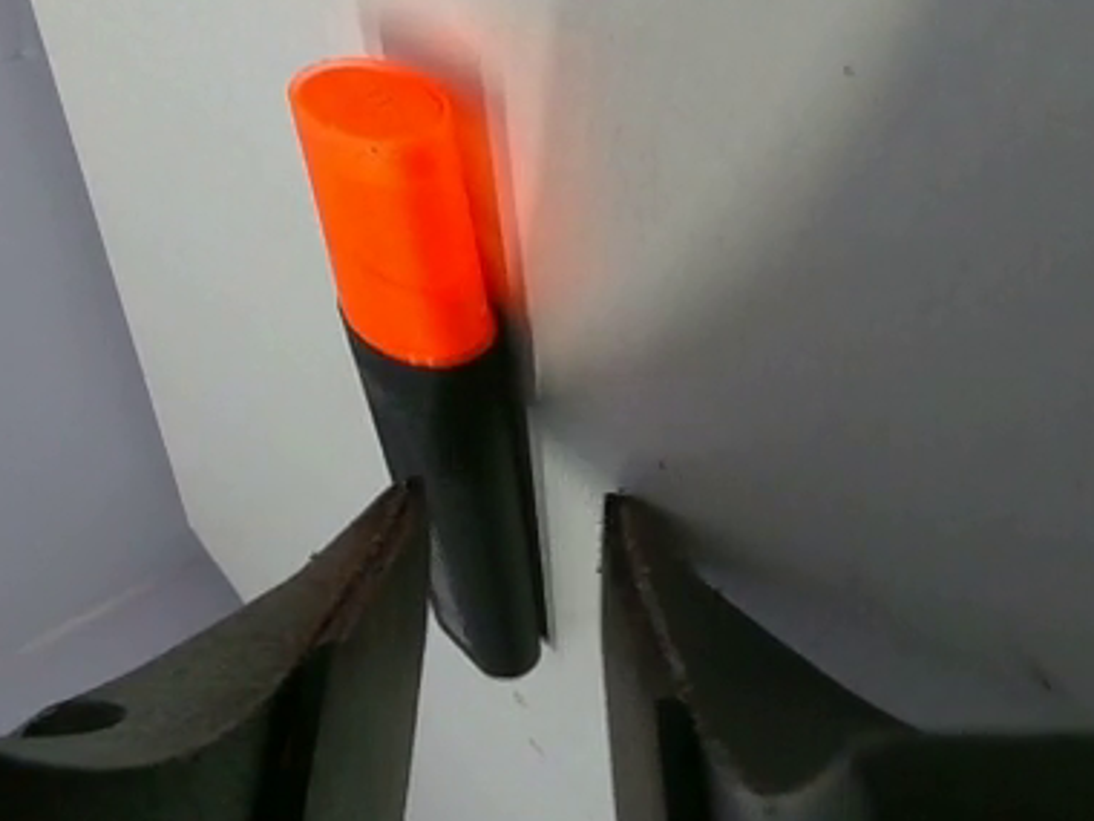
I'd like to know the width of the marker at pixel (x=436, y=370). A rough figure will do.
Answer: 20 mm
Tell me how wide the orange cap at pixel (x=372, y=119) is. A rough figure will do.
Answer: 18 mm
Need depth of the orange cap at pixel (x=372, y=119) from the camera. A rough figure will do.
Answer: 127 mm
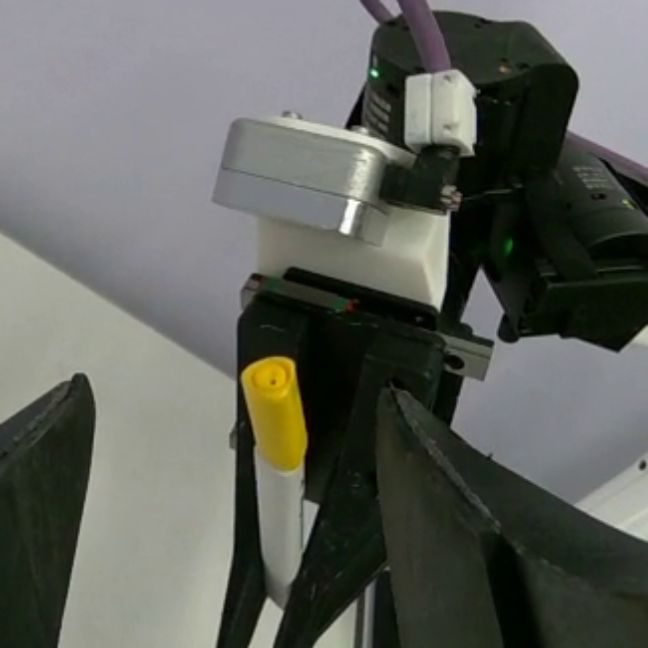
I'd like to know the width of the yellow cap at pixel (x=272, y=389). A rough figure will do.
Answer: 12 mm
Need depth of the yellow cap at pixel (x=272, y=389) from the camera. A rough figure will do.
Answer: 183 mm
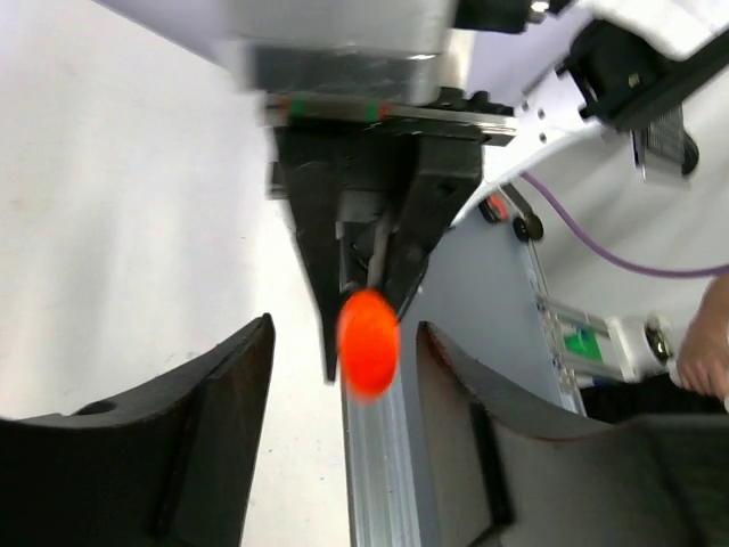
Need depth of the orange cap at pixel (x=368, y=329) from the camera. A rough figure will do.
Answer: 125 mm
